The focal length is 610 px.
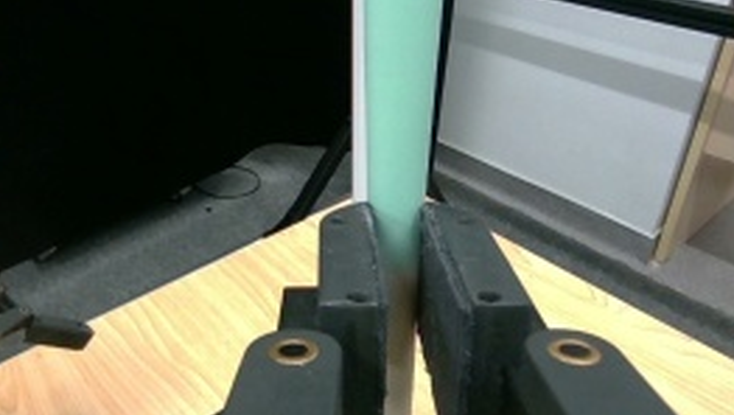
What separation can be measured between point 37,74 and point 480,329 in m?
1.43

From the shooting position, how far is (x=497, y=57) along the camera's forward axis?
1.65 meters

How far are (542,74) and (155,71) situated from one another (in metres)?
0.97

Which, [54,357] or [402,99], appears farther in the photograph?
[54,357]

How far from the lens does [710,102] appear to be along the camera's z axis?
132.1 centimetres

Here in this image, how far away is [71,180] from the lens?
1.44m

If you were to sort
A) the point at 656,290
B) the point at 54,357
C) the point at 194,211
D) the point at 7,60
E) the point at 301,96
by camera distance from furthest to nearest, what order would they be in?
1. the point at 301,96
2. the point at 194,211
3. the point at 656,290
4. the point at 7,60
5. the point at 54,357

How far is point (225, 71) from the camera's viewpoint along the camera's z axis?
5.340 feet

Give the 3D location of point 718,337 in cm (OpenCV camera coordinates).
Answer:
(76.2, 28.3, 134.0)

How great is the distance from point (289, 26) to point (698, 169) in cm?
110.8

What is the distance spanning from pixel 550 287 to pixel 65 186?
4.098 feet

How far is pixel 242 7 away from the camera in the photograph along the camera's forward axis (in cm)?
157.6

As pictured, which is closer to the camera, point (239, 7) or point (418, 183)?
point (418, 183)

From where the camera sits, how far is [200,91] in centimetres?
159.6

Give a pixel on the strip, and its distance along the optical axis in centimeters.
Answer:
[404, 49], 8.6 centimeters

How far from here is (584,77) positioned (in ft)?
4.89

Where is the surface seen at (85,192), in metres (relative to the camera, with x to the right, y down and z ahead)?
(-0.702, -0.038, 1.483)

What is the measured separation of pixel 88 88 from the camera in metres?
1.37
